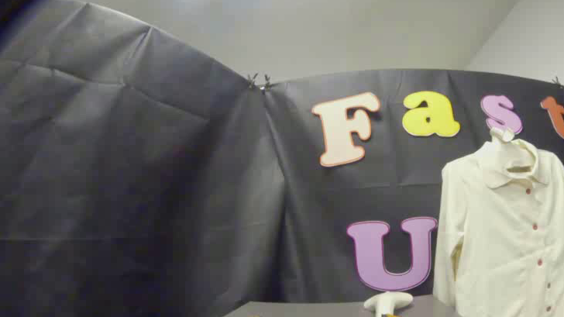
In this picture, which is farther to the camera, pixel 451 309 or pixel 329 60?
pixel 329 60

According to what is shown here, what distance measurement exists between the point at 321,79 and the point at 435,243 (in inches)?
36.49

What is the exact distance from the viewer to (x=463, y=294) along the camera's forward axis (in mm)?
345

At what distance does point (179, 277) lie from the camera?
1.666ft

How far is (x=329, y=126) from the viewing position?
0.99 meters

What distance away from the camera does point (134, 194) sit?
48.7cm

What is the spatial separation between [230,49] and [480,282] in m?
2.67

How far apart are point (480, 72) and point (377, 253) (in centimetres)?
113.5

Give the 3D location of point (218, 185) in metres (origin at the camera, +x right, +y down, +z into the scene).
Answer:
(-0.188, 0.083, 0.724)

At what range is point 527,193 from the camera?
386 mm

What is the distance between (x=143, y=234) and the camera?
47.6 centimetres

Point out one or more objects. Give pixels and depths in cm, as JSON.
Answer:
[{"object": "steamer", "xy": [388, 303], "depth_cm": 39.3}]

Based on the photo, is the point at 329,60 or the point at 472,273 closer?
the point at 472,273

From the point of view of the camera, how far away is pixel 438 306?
1.271ft

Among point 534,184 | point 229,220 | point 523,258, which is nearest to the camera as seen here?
point 523,258

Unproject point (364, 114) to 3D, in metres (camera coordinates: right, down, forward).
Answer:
(0.317, -0.213, 0.967)

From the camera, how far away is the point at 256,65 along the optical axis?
8.212 feet

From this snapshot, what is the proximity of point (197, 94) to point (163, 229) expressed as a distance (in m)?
0.48
